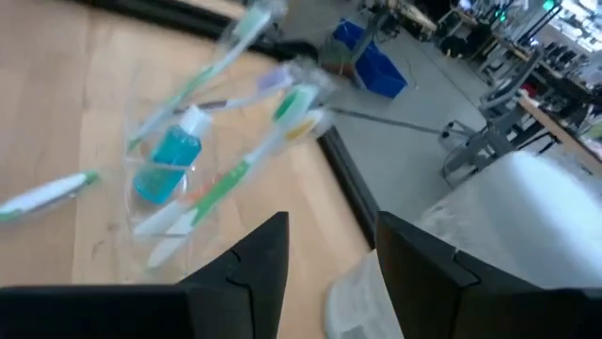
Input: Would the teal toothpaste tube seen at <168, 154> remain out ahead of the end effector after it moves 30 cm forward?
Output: No
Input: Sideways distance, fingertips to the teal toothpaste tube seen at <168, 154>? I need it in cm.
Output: Left 13 cm
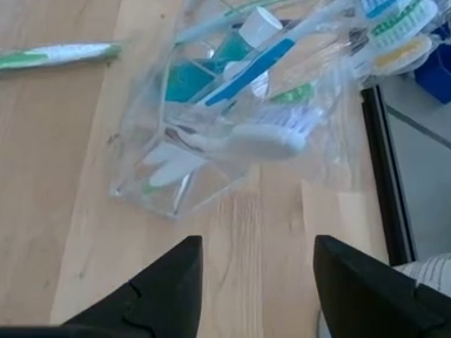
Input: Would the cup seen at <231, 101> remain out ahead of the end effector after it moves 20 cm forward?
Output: No
